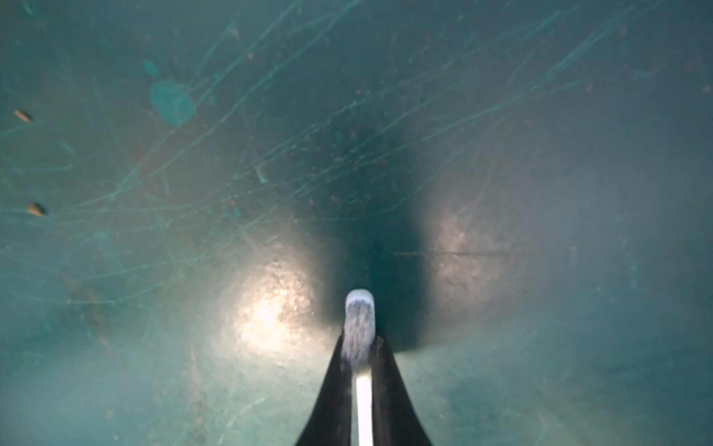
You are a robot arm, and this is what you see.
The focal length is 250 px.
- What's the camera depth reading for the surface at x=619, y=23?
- It's roughly 0.066 metres from the lens.
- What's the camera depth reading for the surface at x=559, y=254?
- It's roughly 0.084 metres from the lens.
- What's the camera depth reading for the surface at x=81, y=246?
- It's roughly 0.088 metres from the lens.
